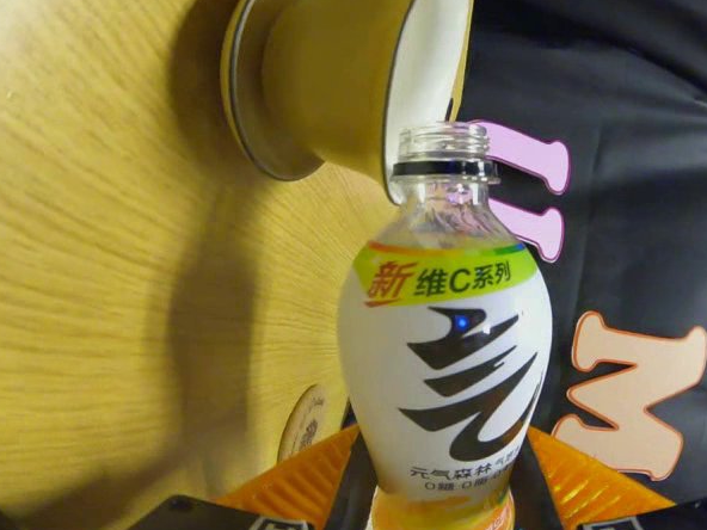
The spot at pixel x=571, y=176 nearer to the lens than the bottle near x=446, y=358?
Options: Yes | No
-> No
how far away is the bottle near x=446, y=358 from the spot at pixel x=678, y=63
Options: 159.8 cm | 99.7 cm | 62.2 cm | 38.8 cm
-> 99.7 cm
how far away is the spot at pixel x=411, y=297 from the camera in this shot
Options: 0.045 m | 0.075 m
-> 0.075 m
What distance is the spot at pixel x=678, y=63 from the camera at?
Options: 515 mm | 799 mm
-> 515 mm
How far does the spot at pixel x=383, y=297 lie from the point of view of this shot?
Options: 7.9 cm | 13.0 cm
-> 7.9 cm
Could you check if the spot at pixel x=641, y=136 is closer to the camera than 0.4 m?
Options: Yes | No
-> No
